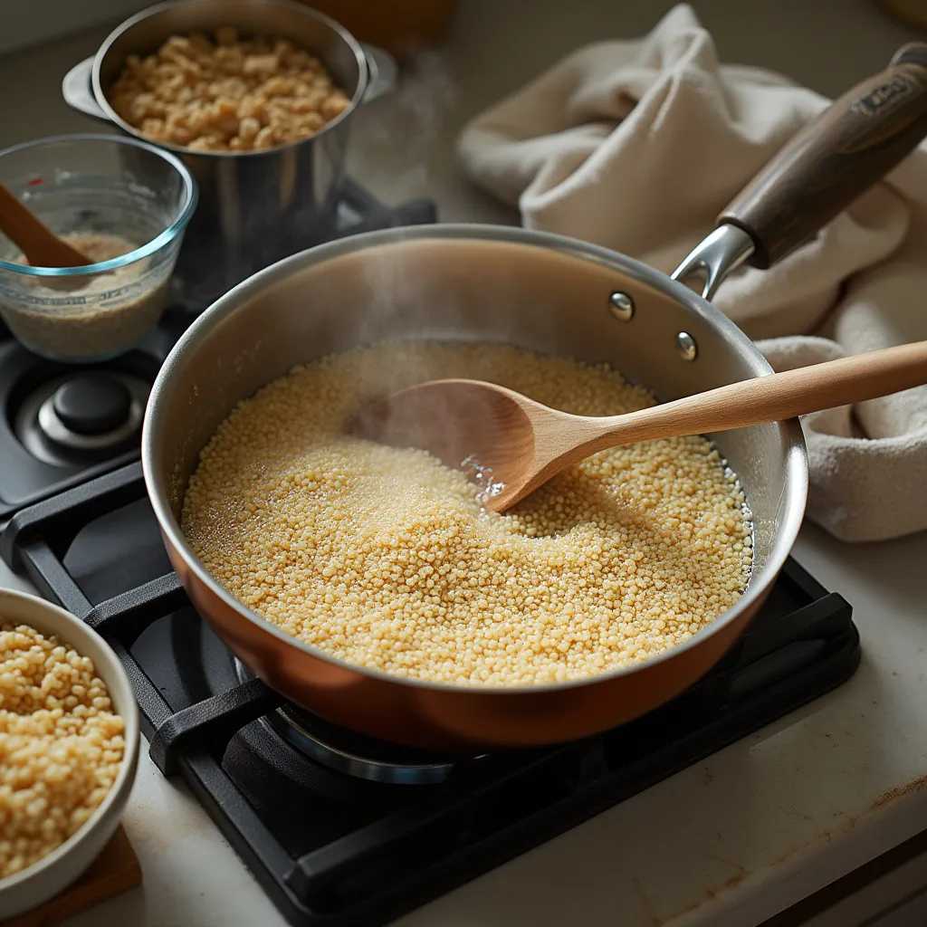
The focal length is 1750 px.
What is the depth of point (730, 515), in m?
0.76
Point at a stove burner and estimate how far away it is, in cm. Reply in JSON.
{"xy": [358, 749], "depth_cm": 69.1}
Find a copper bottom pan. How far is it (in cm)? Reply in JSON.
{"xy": [467, 309], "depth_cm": 82.5}
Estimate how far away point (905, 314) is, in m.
0.83
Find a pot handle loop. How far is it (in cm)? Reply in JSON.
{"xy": [81, 90], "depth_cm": 84.1}
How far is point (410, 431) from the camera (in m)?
0.80
